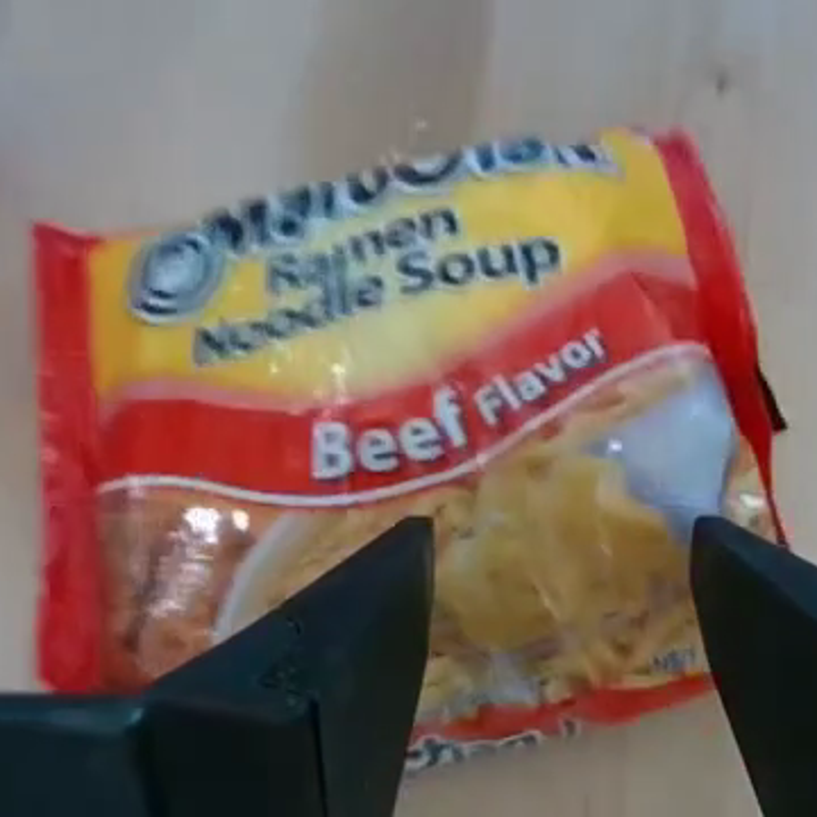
Query: How should the TCP move, along its own three axes, to reach the noodle packet near (432, 339) in centimetres?
Result: Shift 2.0 centimetres to the left, 2.5 centimetres up and 2.5 centimetres forward.
